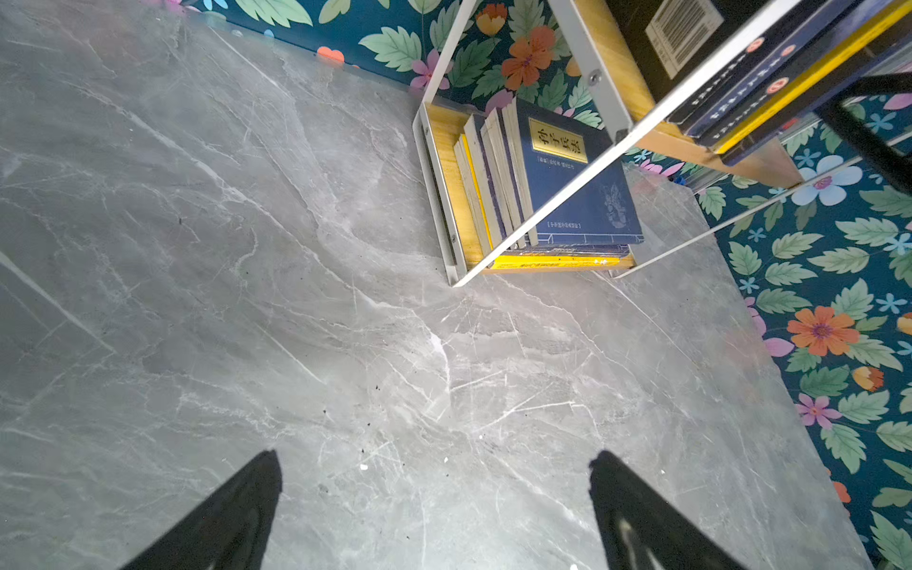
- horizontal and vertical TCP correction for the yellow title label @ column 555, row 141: right by 12.5cm; up by 6.8cm
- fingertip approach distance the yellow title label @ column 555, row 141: 28.9cm
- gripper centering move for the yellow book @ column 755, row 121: right by 18.9cm; up by 8.6cm
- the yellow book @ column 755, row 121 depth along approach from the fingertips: 14.4cm
